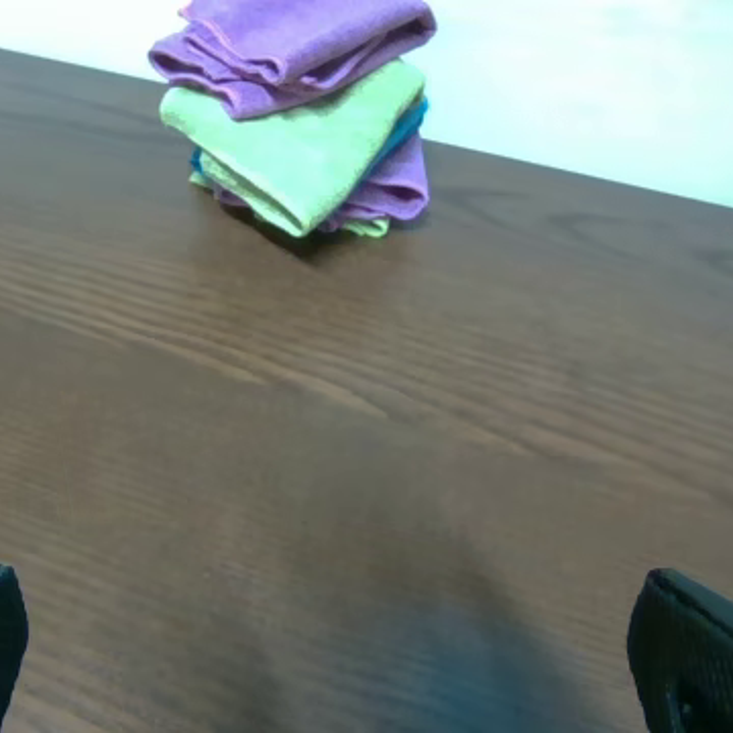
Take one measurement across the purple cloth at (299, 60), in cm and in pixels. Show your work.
Physical size ≈ 14.7 cm
Endpoints: (149, 60), (389, 60)
Size in pixels = 389 − 149 = 240 px
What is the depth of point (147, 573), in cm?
25.3
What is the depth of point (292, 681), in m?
0.23
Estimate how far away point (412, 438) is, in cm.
32.0
